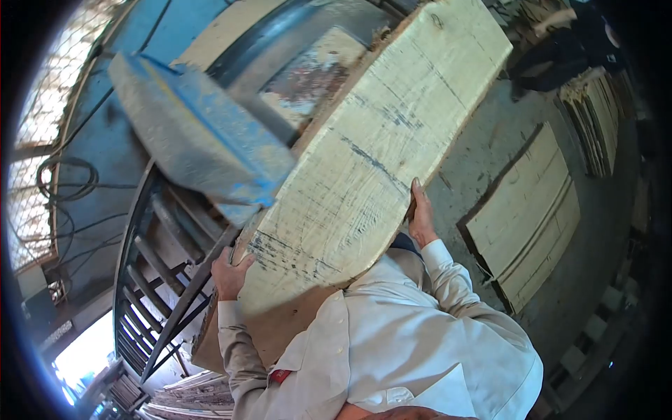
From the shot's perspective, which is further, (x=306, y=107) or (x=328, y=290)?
(x=328, y=290)

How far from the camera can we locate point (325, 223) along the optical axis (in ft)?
1.606

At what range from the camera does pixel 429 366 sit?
0.167 m

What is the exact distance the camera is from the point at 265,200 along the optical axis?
359 millimetres

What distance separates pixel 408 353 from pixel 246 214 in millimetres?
348

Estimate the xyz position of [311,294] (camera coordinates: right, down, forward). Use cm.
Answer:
(-7.5, 23.1, 56.7)

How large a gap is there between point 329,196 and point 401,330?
0.310 m

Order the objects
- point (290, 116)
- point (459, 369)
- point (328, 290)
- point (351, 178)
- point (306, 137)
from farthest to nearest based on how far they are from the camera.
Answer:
point (328, 290) → point (290, 116) → point (351, 178) → point (306, 137) → point (459, 369)

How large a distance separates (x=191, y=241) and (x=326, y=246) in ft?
1.482

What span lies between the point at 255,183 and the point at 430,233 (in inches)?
15.51

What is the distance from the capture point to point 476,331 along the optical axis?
0.622 ft

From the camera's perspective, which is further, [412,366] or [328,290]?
[328,290]

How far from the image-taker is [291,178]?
1.404 ft

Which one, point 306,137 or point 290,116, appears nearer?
point 306,137

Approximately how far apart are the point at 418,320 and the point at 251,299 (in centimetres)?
46.3

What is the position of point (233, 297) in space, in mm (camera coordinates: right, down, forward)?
(-257, 209, 451)

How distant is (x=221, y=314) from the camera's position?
1.406ft

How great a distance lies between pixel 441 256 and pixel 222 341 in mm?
555

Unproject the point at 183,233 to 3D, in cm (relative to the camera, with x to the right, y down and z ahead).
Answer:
(-49.9, 7.0, 55.9)

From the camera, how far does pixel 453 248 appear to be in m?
1.466

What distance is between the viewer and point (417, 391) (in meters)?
0.137

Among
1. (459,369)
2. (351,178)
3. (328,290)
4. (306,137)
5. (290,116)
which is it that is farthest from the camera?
(328,290)

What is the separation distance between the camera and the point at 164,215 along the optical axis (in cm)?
55.2
